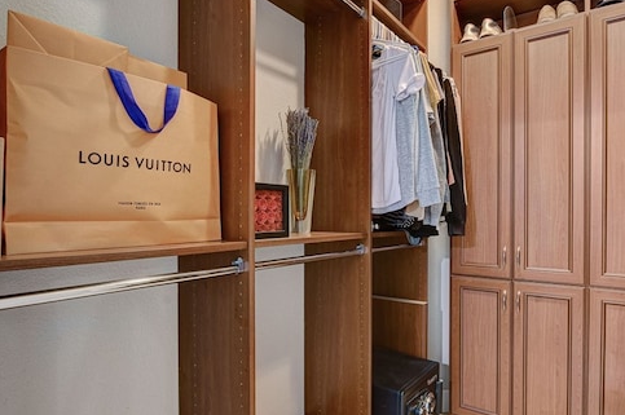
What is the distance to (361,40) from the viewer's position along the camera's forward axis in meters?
1.70

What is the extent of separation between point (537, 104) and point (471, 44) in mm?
516

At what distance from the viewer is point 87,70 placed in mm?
896

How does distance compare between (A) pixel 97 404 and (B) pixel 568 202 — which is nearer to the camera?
(A) pixel 97 404

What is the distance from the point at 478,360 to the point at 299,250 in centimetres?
120

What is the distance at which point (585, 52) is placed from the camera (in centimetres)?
184

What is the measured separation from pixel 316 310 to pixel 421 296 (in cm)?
68

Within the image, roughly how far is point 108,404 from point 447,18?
2.61m

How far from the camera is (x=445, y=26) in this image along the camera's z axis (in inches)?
96.6

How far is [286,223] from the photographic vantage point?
1.42 m

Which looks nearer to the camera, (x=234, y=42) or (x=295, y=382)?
(x=234, y=42)

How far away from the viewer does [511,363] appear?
200cm

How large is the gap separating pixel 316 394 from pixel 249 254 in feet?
3.44

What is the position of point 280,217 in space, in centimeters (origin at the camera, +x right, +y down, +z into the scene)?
(-11, 4, 140)

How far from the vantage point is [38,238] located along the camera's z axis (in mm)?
816

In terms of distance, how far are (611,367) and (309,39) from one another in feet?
6.91

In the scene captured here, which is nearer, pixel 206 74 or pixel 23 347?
pixel 23 347

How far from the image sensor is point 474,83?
2177 millimetres

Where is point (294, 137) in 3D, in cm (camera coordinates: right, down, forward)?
(-6, -26, 151)

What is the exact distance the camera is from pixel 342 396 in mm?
1749

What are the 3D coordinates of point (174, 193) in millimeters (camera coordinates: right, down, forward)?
(-348, -35, 1041)

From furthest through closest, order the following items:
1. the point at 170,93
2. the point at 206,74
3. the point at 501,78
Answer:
1. the point at 501,78
2. the point at 206,74
3. the point at 170,93

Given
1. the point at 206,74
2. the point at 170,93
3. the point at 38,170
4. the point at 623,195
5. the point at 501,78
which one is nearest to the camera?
the point at 38,170
